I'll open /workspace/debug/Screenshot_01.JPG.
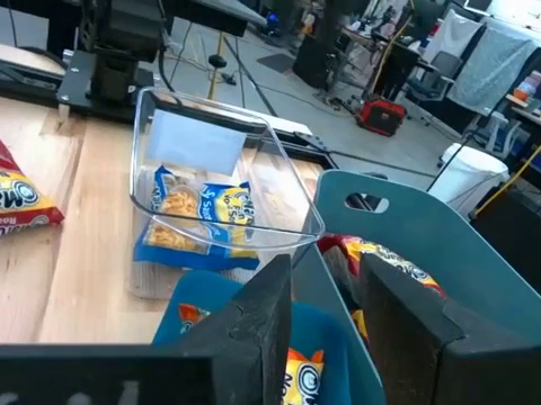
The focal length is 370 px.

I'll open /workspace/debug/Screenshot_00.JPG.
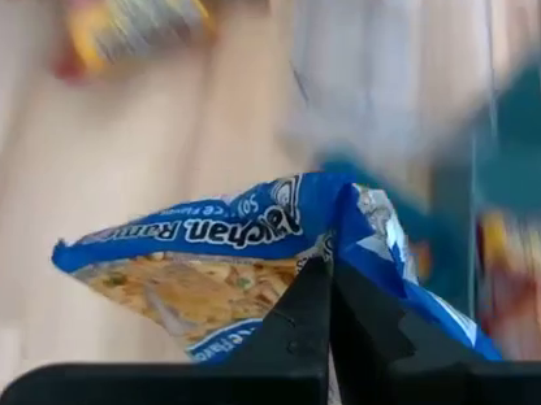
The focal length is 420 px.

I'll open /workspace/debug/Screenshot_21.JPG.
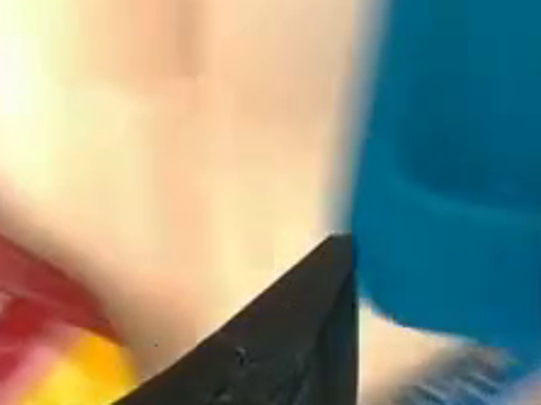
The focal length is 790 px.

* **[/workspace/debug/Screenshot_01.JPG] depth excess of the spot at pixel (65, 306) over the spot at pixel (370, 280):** 8 inches
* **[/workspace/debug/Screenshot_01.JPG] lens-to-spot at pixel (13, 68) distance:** 20 inches
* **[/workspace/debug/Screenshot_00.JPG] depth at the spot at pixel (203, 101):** 14 inches
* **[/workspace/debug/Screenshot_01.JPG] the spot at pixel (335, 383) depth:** 10 inches
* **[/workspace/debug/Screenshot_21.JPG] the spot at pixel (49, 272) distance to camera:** 9 inches
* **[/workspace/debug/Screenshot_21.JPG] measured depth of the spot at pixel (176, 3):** 8 inches
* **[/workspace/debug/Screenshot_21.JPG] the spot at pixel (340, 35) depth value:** 8 inches
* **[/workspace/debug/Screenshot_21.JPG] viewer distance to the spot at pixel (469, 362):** 9 inches
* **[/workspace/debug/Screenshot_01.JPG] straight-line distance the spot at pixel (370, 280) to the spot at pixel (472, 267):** 13 inches
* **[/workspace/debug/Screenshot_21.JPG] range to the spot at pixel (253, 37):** 8 inches
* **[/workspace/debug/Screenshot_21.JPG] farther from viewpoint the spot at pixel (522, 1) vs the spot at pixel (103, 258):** the spot at pixel (103, 258)
